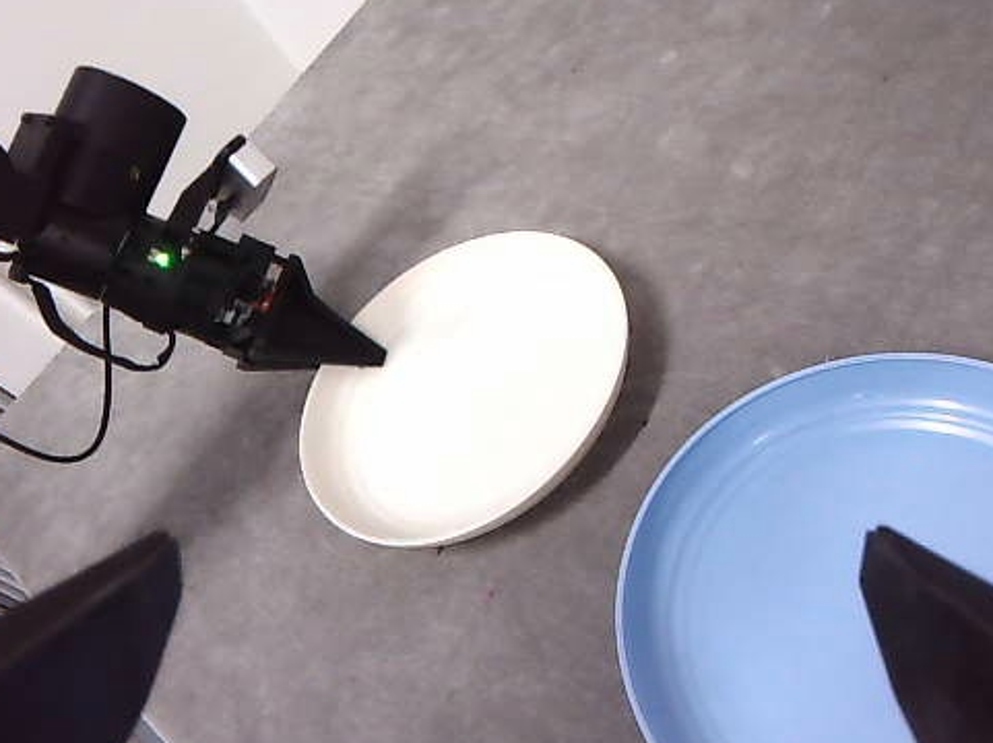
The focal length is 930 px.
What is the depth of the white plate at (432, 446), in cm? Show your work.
Physical size ~ 19.1 cm
Edge pixels: (334, 521), (597, 259)
Apparent size = sqrt((597 - 334)**2 + (521 - 259)**2) = 371 px
Distance from the camera = focal length * physical size / apparent size = 930 * 19.1 / 371 = 47.9 cm
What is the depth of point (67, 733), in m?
0.098
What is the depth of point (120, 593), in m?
0.106
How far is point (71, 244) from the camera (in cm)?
44.8
